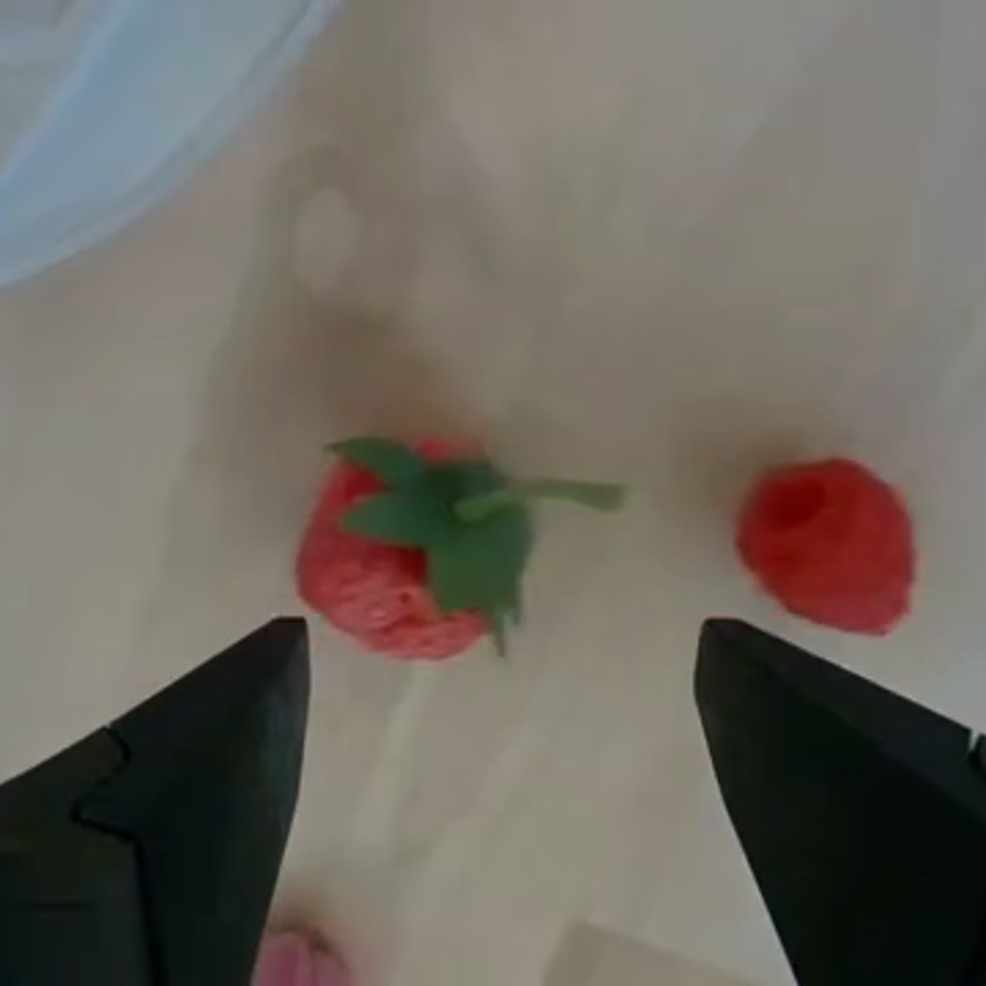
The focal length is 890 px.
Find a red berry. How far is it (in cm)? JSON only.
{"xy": [828, 543], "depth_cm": 12.3}
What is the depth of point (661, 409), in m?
0.138
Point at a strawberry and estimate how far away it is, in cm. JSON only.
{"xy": [406, 551], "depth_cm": 12.2}
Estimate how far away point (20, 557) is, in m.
0.157
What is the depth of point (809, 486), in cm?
12.9
